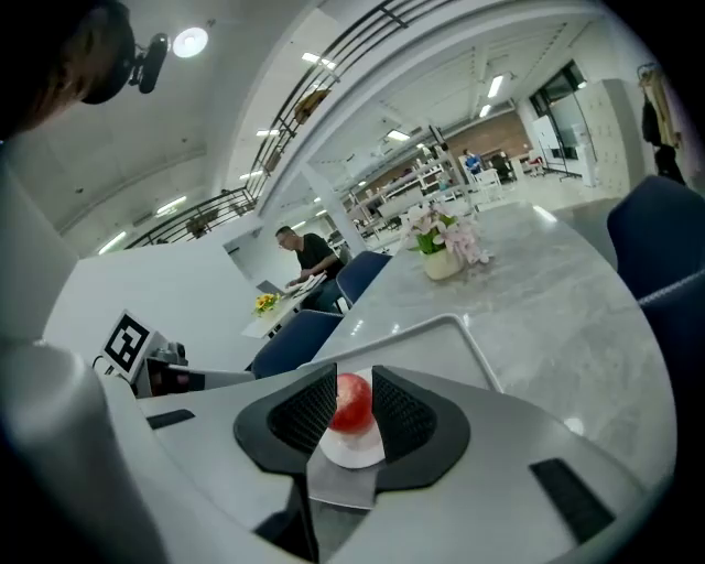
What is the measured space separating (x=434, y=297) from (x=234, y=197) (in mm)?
5551

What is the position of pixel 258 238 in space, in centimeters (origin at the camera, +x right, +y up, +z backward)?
(-279.3, 141.7, -441.2)

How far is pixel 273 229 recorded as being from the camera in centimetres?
460.8

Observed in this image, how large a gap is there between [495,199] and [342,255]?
4463mm

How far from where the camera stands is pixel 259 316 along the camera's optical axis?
1145 millimetres

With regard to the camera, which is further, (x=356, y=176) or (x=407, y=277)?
(x=356, y=176)

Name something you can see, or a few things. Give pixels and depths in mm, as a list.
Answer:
- apple (353, 401): 174 mm

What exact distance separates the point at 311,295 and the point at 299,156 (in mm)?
2744

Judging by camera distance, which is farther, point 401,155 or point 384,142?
point 384,142

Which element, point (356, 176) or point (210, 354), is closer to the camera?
point (210, 354)

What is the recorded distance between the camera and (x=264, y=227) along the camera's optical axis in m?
4.430

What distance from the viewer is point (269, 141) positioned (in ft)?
9.316

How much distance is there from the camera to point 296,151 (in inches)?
96.64

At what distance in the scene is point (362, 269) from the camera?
0.789 meters

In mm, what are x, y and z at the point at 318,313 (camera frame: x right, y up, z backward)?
(-134, -103, -630)

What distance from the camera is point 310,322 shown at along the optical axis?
1.943ft

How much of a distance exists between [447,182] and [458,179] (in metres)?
0.317

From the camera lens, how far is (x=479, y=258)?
14.75 inches
